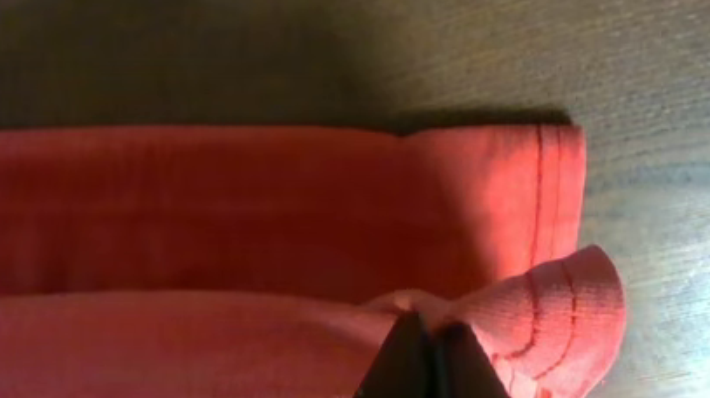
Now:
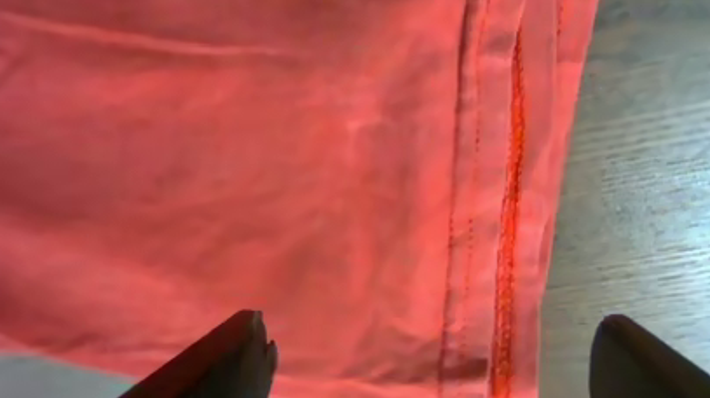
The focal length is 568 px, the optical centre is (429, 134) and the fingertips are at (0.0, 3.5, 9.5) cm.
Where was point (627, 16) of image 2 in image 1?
[608, 185]
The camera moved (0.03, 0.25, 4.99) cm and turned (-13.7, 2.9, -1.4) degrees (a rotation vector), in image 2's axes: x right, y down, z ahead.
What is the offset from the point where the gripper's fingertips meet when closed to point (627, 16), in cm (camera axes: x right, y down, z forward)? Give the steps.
Same point in image 1: (608, 185)
Lens distortion: small
Without the rotation = (608, 185) rotated by (13.7, -2.9, 1.4) degrees = (578, 53)
Shift in x = 578 − 627 = -49 px
Pixels from centre = 578 − 429 = 149 px
Depth = (focal length × move right − pixels from centre × move ahead) ÷ shift = (568 × 0.03 − 149 × 4.99) ÷ (-49) = (17.04 − 743.51) ÷ (-49) = -726.47 ÷ (-49) = 14.8 cm
Right of the camera = (x − centre x) × depth ÷ focal length = (627 − 429) × 14.8 ÷ 568 = 5.2 cm
Down from the camera = (y − centre y) × depth ÷ focal length = (16 − 134) × 14.8 ÷ 568 = -3.1 cm
Offset = (right, down, depth) − fingertips = (5.2, -3.1, 14.8) − (0.0, 3.5, 9.5) = (5.2, -6.6, 5.3) cm
Between the fingers? no
